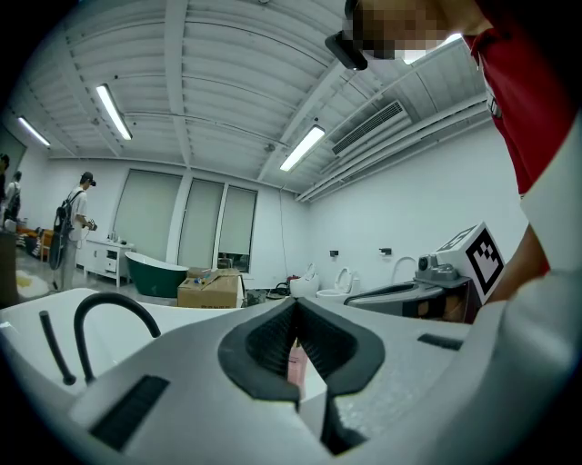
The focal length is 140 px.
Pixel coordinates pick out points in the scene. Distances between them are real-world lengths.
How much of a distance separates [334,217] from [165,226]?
13.214 feet

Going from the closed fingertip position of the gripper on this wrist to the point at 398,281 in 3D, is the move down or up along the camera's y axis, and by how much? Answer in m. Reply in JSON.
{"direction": "down", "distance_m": 0.725}

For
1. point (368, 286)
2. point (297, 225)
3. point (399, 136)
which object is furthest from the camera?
point (297, 225)

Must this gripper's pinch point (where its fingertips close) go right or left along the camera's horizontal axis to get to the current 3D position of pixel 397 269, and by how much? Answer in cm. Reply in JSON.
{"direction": "right", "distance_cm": 166.0}

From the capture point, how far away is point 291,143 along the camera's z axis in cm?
230.2

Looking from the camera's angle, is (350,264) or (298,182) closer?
(350,264)

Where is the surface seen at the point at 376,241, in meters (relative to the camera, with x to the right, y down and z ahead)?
(1.517, 0.171, 2.235)

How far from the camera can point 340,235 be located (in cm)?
302.5

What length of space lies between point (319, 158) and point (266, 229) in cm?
213.0

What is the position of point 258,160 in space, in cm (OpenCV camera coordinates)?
(-75.3, -161.0, 284.2)

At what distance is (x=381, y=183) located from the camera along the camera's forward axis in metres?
2.24

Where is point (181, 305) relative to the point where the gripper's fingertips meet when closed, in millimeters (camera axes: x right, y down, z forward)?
(-1368, 858, 1184)

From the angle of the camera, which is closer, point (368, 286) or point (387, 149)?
point (387, 149)

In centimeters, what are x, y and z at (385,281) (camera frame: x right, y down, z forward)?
(155.8, 83.3, 198.0)

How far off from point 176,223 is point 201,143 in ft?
5.99

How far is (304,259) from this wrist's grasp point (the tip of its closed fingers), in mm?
3883

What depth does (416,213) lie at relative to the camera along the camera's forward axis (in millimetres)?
1653

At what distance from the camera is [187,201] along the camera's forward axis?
110.99 inches

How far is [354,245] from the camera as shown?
2.67m

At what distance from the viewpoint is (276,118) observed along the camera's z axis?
178.8 centimetres

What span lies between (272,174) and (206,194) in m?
1.75

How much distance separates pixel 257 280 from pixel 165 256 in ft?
7.46

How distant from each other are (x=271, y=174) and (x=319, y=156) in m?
1.38

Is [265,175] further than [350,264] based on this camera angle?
Yes

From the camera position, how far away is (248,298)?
6.635ft

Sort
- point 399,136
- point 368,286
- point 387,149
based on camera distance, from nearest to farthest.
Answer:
point 399,136
point 387,149
point 368,286

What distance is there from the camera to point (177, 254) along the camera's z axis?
2553 mm
